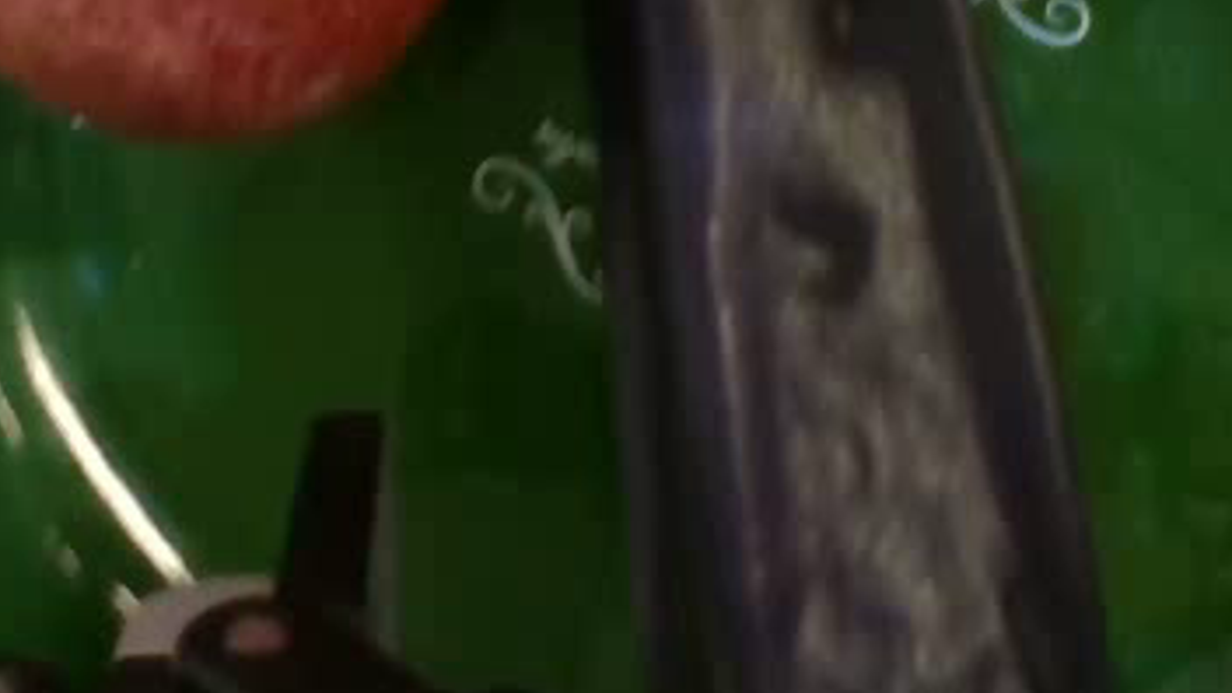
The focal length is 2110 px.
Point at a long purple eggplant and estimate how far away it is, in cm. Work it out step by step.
Position in the image: (862, 540)
Endpoints: (597, 55), (965, 6)
Apparent size = sqrt((965 - 597)^2 + (55 - 6)^2) = 371 px
True size ≈ 3.6 cm
Distance = focal length * true size / apparent size = 2110 * 3.6 / 371 = 20.5 cm
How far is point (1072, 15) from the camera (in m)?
0.24
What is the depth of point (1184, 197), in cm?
23.9
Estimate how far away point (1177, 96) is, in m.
0.24
